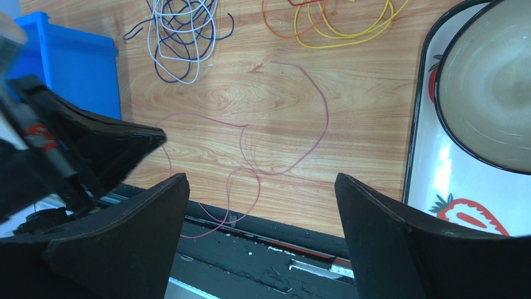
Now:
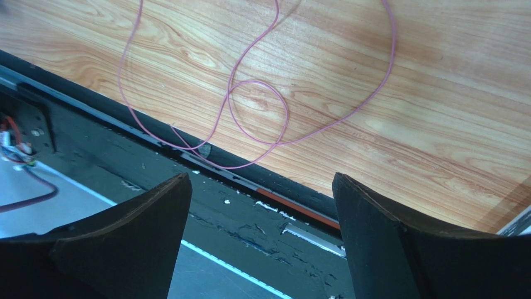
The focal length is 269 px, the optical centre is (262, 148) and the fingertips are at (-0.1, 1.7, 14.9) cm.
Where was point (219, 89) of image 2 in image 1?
[235, 175]
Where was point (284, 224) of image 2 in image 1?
[289, 261]
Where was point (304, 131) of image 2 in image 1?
[283, 189]
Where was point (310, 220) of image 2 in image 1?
[306, 254]
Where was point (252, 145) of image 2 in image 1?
[258, 206]
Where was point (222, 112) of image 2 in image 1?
[239, 189]
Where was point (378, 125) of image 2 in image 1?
[318, 175]
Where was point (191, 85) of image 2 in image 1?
[220, 177]
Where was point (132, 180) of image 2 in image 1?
[187, 254]
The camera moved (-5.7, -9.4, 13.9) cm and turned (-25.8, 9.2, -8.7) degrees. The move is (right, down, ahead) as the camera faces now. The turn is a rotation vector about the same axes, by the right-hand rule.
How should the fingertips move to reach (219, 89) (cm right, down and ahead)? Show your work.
Match in image 1: (235, 175)
Lens distortion: small
With the camera's turn undone = (235, 175) rotated by (25.8, -9.2, 8.7) degrees = (192, 40)
Parallax in y = 40 − 89 = -49 px
Pixels from centre = 40 − 148 = -108 px
Depth = (focal length × move down − pixels from centre × move ahead) / parallax = (269 × (-9.4) − (-108) × 13.9) / (-49) = (-2528.6 − (-1501.2)) / (-49) = -1027.4 / (-49) = 21.0 cm
Right of the camera = (x − centre x) × depth / focal length = (219 − 262) × 21.0 / 269 = -3.4 cm
Down from the camera = (y − centre y) × depth / focal length = (89 − 148) × 21.0 / 269 = -4.6 cm
From the fingertips = (right, down, depth) − fingertips = (-3.4, -4.6, 21.0) − (-0.1, 1.7, 14.9) = (-3.3, -6.3, 6.1) cm
Is that point where the fingertips would close? no
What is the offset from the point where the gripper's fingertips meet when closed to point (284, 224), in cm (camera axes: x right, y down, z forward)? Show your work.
Match in image 1: (289, 261)
Lens distortion: small
With the camera's turn undone = (289, 261) rotated by (25.8, -9.2, 8.7) degrees = (238, 133)
Parallax in y = 133 − 224 = -91 px
Pixels from centre = 133 − 148 = -15 px
Depth = (focal length × move down − pixels from centre × move ahead) / parallax = (269 × (-9.4) − (-15) × 13.9) / (-91) = (-2528.6 − (-208.5)) / (-91) = -2320.1 / (-91) = 25.5 cm
Right of the camera = (x − centre x) × depth / focal length = (284 − 262) × 25.5 / 269 = 2.1 cm
Down from the camera = (y − centre y) × depth / focal length = (224 − 148) × 25.5 / 269 = 7.2 cm
From the fingertips = (right, down, depth) − fingertips = (2.1, 7.2, 25.5) − (-0.1, 1.7, 14.9) = (2.2, 5.5, 10.6) cm
Is that point where the fingertips would close? no
